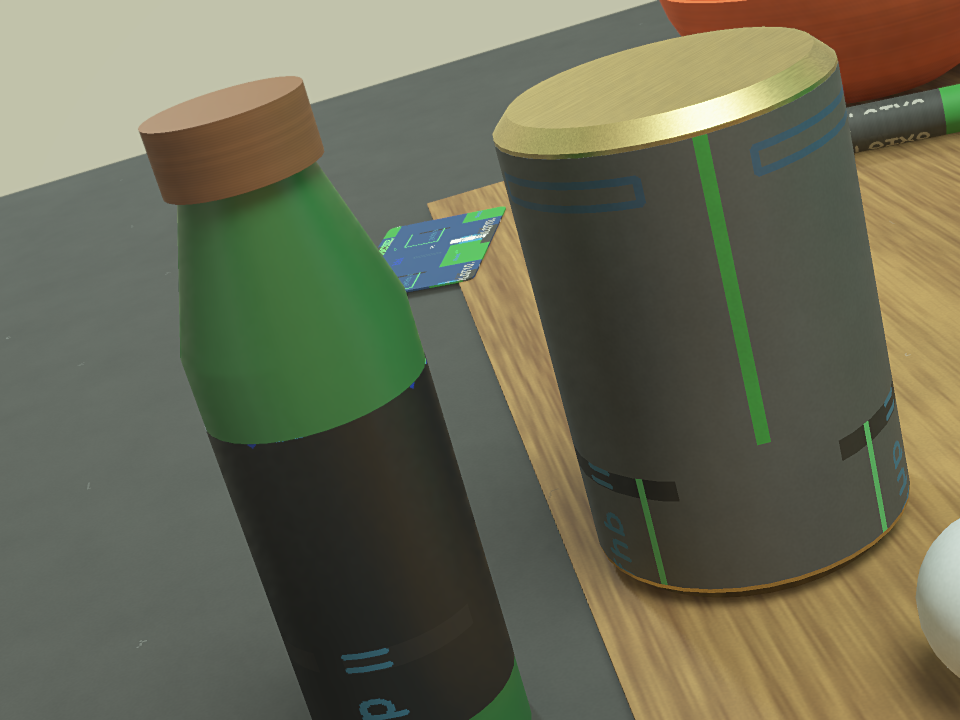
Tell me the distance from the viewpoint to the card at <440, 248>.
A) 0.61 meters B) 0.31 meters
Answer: A)
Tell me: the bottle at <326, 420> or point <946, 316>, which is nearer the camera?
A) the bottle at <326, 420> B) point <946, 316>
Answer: A)
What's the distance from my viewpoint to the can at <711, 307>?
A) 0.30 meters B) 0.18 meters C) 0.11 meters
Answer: A)
